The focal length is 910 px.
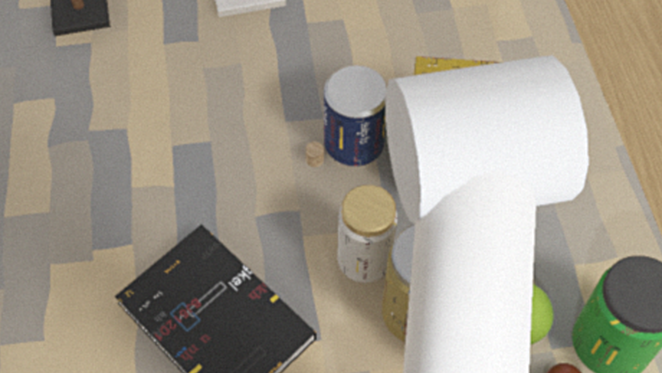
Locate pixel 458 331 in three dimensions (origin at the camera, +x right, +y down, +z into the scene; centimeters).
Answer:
(6.2, 7.1, 45.8)

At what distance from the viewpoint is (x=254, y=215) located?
106.6 centimetres

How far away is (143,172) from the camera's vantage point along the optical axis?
3.594ft

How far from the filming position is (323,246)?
104.6cm

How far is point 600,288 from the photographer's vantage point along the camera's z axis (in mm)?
896

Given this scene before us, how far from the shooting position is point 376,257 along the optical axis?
96.7 cm

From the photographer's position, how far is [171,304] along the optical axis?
38.82 inches

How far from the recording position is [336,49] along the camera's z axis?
3.929 feet

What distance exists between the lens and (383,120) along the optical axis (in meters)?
1.044

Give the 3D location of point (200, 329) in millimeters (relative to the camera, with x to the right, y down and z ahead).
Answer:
(-138, 150, 972)

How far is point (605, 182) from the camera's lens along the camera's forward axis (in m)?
1.095

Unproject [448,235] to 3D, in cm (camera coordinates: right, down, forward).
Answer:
(6.0, 2.5, 47.4)
